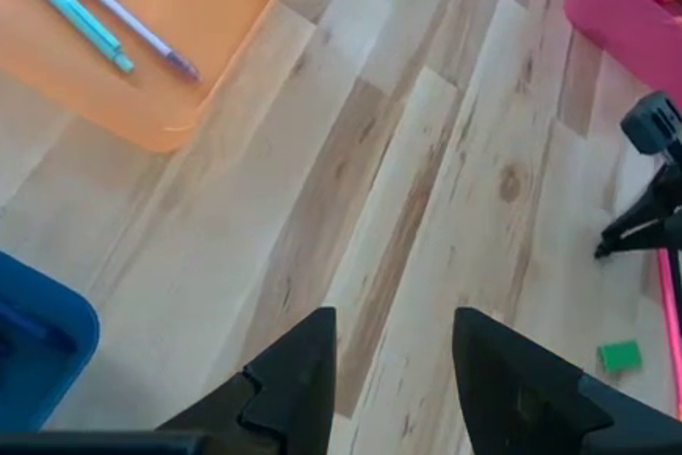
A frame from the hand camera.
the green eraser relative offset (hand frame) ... 205 millimeters to the right, 171 millimeters down, 263 millimeters forward
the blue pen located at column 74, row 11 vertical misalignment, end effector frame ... 84 millimeters up
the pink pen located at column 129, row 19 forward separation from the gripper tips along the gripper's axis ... 243 millimeters
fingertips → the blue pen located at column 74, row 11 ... 301 millimeters
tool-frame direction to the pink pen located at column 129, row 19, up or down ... up
